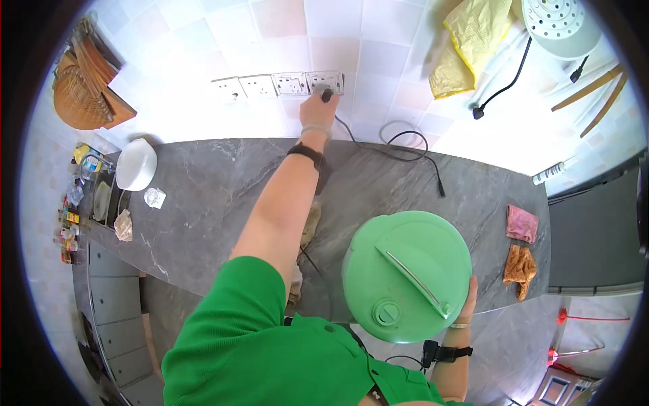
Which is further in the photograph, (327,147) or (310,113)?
(327,147)

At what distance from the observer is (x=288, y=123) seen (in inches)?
24.74

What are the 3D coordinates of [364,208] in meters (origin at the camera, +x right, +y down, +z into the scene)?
(0.085, 0.009, 0.659)

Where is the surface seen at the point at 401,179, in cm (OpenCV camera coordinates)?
(21.7, -8.8, 68.4)

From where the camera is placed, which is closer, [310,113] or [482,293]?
[310,113]

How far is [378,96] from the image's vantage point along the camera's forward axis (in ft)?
1.54

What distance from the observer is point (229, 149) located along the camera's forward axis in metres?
0.71

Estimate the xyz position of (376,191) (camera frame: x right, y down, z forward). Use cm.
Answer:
(12.6, -4.5, 67.0)

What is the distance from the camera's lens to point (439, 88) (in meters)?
0.34

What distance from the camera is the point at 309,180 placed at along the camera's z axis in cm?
35.1

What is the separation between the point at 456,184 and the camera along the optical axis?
2.275ft

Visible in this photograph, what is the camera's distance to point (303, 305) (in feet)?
1.91

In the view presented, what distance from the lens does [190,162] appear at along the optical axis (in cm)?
69.9

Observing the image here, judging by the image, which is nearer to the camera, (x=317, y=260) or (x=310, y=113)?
(x=310, y=113)

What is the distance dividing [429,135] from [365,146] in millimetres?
224

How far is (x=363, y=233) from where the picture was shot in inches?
15.30

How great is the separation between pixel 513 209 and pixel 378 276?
0.77m

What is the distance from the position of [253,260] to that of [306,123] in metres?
0.31

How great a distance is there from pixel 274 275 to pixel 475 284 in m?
0.40

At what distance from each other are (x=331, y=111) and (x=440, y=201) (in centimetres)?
49.3

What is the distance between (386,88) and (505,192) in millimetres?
716
